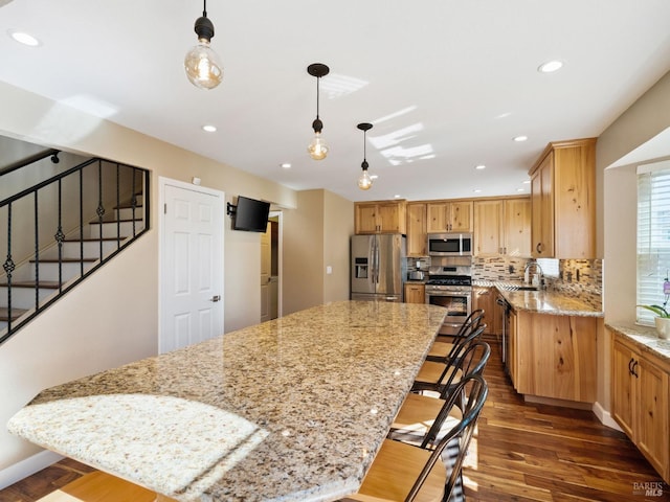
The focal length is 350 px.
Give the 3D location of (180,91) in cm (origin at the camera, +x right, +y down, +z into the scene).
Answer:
(-93, -96, 207)

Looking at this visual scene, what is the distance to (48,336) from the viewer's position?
2160mm

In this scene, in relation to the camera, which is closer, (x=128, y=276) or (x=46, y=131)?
(x=46, y=131)

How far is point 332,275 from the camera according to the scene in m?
5.19

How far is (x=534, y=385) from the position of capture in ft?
9.76

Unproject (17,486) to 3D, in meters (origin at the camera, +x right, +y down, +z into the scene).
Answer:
(-1.82, 1.35, 1.98)

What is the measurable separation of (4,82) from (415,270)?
18.9 feet

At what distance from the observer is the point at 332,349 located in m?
1.54

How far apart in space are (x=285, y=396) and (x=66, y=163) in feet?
12.1

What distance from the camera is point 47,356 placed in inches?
84.7

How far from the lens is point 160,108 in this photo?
7.53 feet

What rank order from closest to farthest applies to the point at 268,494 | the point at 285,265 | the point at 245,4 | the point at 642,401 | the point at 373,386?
the point at 268,494
the point at 373,386
the point at 245,4
the point at 642,401
the point at 285,265

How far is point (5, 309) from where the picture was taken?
2.67 meters

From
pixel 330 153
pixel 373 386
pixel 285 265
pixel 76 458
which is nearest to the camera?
pixel 76 458

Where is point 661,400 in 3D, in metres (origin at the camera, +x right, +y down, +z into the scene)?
(1.74, 0.80, 1.84)

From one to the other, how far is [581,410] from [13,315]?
451cm

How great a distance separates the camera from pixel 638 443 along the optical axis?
210 cm

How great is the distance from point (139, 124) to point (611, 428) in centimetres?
419

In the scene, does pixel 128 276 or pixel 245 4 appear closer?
pixel 245 4

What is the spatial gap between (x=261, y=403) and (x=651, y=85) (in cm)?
263

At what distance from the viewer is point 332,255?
5.19m

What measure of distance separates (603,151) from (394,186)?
252 cm

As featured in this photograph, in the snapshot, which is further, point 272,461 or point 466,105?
point 466,105
